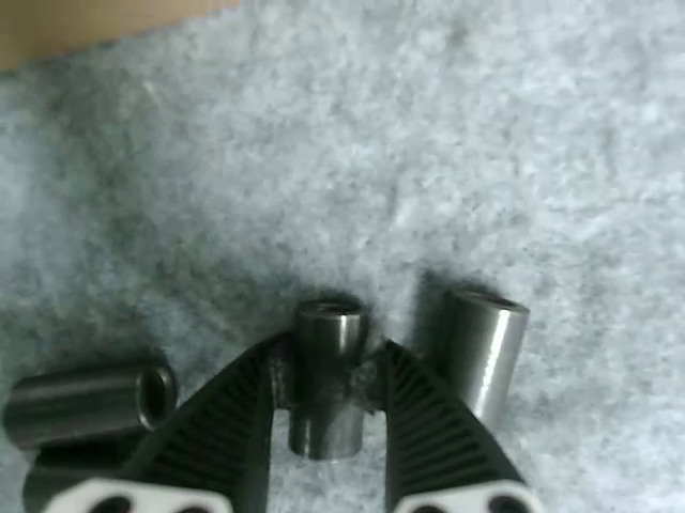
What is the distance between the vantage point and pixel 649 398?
4.46 inches

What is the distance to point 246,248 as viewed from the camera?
114 millimetres

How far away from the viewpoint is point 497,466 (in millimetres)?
81

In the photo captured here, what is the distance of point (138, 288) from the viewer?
11.6 cm

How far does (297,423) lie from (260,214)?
4.8cm

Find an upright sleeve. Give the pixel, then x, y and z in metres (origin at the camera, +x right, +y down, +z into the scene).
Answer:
(326,402), at (-0.006, 0.031, 0.104)

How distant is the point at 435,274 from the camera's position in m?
0.11

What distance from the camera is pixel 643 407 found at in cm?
11.4

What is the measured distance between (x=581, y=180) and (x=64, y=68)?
0.12 meters

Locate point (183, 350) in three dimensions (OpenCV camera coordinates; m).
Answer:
(-0.042, 0.023, 0.118)

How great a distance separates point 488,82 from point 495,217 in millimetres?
29

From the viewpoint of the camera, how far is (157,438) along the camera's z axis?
0.08 m

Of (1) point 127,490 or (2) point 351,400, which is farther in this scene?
(2) point 351,400

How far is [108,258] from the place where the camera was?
11.6 centimetres

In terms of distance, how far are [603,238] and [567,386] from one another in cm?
3.5

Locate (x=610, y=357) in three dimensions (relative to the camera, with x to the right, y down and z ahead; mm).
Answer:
(59, 23, 112)

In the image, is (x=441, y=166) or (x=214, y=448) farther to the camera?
(x=441, y=166)
